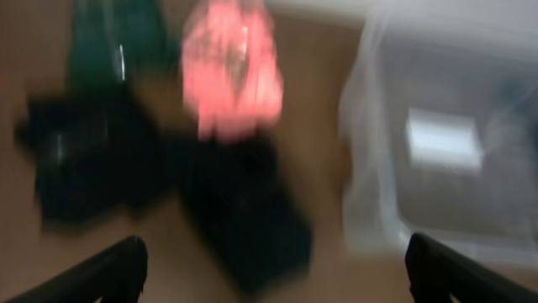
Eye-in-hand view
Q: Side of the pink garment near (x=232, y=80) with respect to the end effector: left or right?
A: left
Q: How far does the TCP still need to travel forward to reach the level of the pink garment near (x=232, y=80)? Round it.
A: about 29 cm
